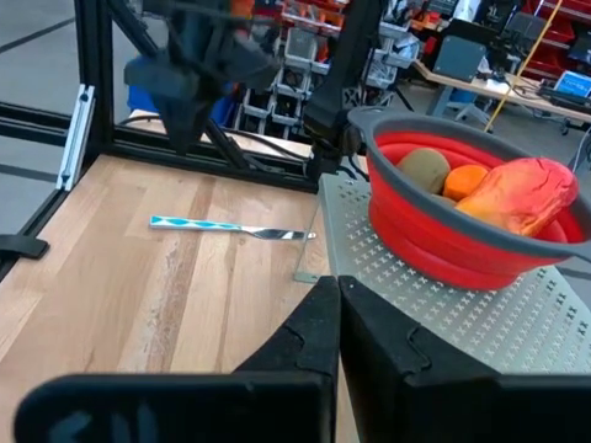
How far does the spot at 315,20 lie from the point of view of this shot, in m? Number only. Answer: 2.016
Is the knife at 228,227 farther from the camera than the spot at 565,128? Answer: nope
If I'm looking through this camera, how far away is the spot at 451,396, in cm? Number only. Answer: 4.3
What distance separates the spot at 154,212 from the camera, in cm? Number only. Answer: 53.9
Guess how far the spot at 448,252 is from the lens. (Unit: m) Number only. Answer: 0.283
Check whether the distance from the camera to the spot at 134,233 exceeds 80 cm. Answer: nope
